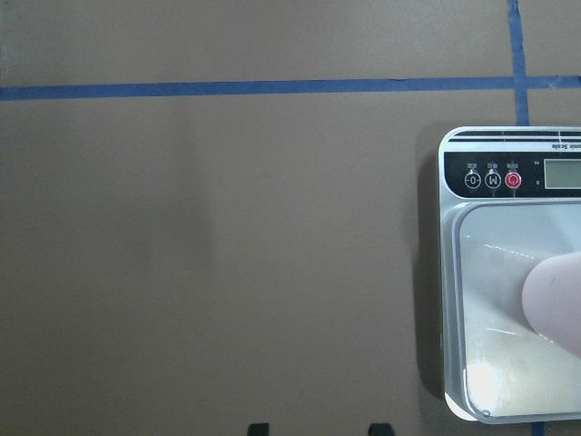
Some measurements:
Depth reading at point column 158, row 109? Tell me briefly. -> It's about 31.7cm away.
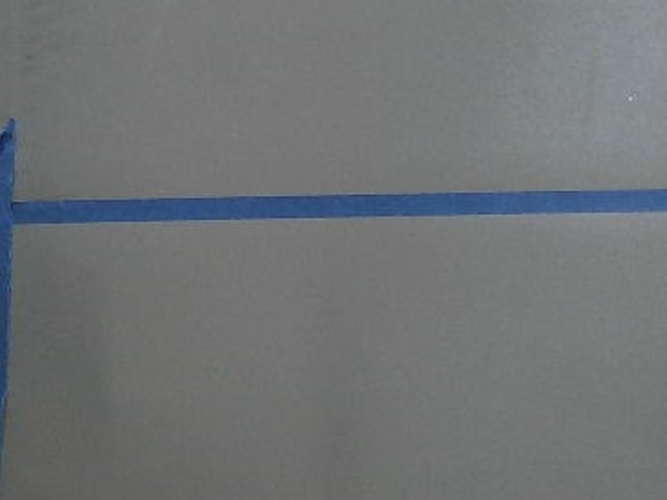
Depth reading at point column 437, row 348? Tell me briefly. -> It's about 35.3cm away.
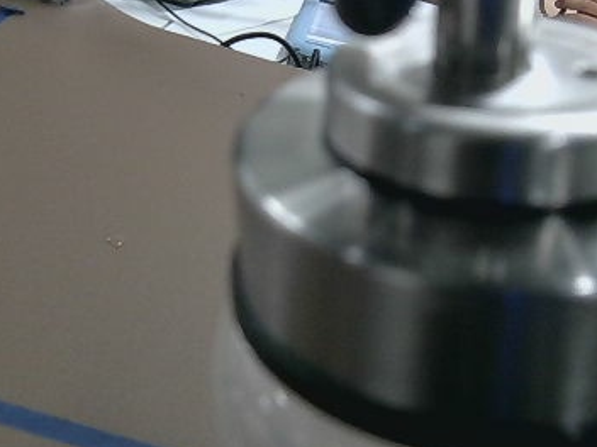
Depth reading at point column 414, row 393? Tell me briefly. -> It's about 25.8cm away.
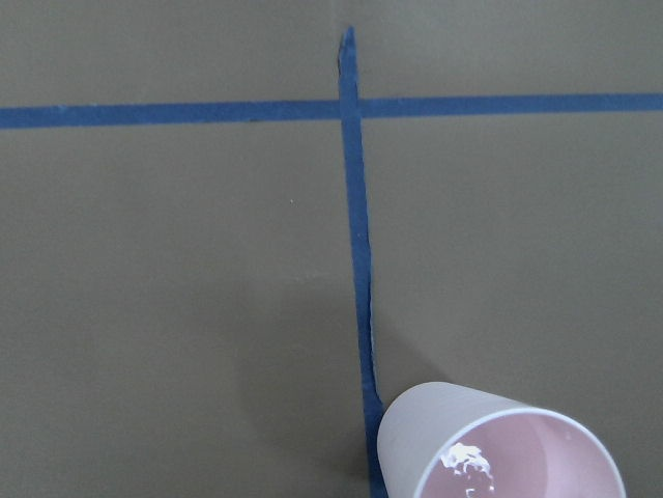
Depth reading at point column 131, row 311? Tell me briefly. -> It's about 22.1cm away.
